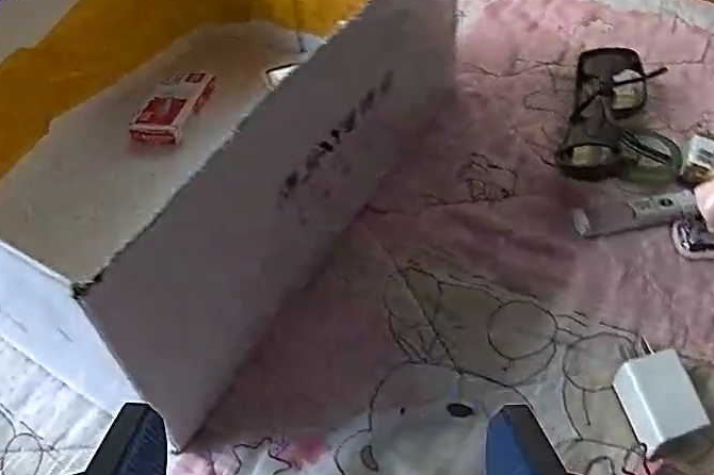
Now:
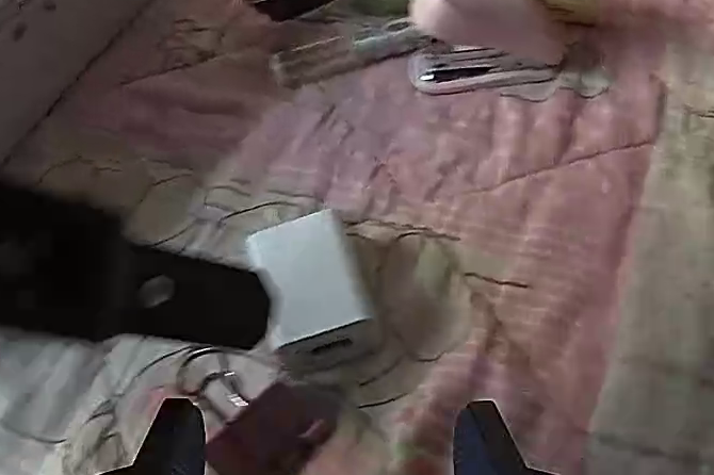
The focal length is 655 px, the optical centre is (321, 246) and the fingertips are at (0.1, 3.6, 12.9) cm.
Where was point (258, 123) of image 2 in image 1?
[575, 265]
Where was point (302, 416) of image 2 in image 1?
out of view
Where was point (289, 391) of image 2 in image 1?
[663, 468]
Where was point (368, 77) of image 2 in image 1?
[644, 239]
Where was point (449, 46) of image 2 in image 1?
[706, 228]
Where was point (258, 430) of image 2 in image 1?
out of view
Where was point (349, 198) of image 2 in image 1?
[657, 335]
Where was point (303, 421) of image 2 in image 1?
out of view
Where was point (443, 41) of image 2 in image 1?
[707, 225]
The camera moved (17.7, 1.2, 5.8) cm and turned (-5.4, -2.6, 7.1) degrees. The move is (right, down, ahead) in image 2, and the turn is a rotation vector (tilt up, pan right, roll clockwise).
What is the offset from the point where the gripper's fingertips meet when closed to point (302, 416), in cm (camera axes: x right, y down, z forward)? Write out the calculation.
In image 1: out of view, so can't triangulate
Depth by eye ≈ 18.7 cm
Right of the camera ≈ -0.6 cm
Down from the camera ≈ 5.0 cm
Offset = (right, down, depth) - fingertips = (-0.6, 5.0, 18.7) - (0.1, 3.6, 12.9) = (-0.7, 1.4, 5.8) cm
Between the fingers? no
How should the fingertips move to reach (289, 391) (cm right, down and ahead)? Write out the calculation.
In image 1: (663, 468)
Lens distortion: too large to triangulate
Depth by eye ≈ 19.1 cm
Right of the camera = (x - centre x) · depth / focal length = (289 - 321) · 19.1 / 655 = -0.9 cm
Down from the camera = (y - centre y) · depth / focal length = (391 - 246) · 19.1 / 655 = 4.2 cm
Offset = (right, down, depth) - fingertips = (-0.9, 4.2, 19.1) - (0.1, 3.6, 12.9) = (-1.0, 0.6, 6.2) cm
Between the fingers? no
